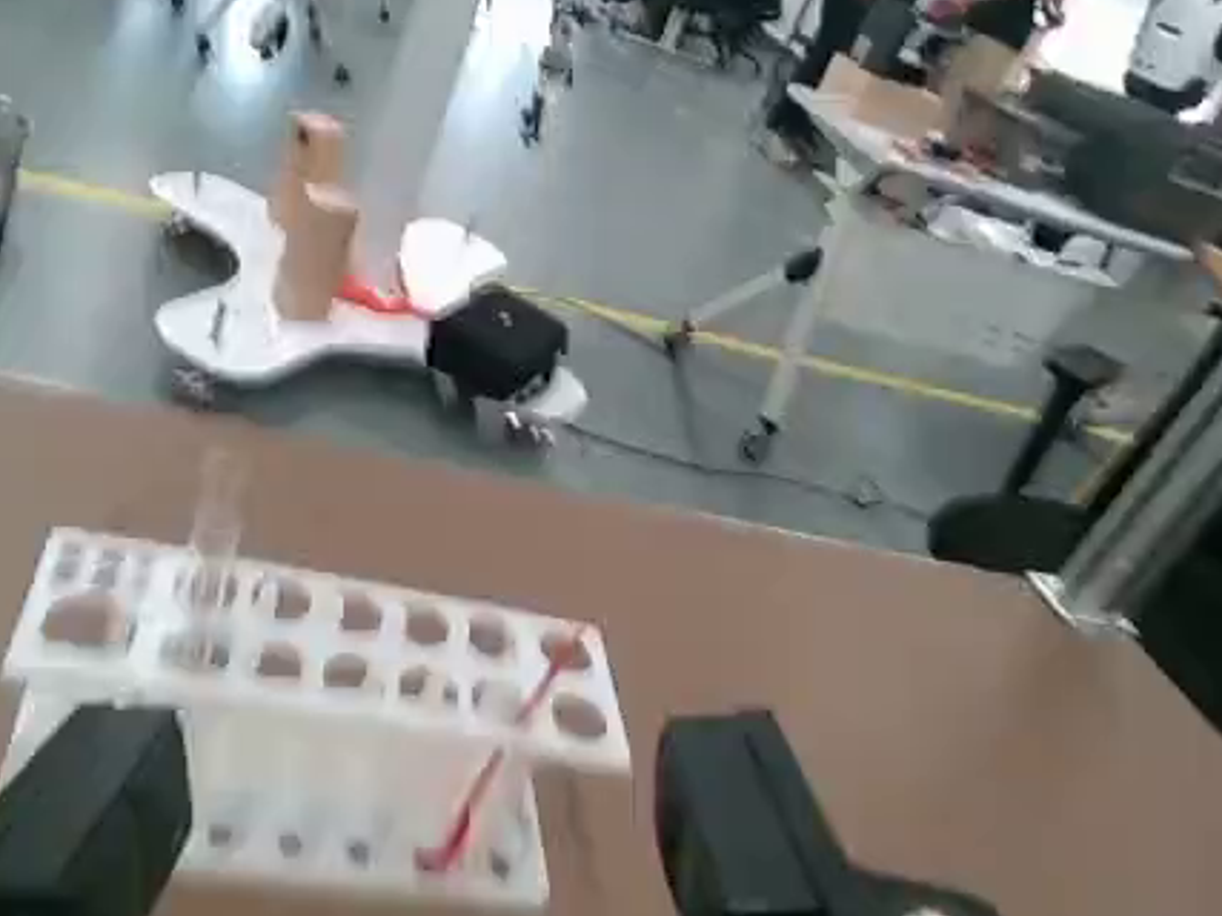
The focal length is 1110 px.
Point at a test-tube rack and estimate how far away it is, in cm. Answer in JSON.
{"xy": [341, 702], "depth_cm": 38.5}
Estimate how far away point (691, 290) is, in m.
3.360
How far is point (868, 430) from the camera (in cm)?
294.5
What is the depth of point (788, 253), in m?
4.013
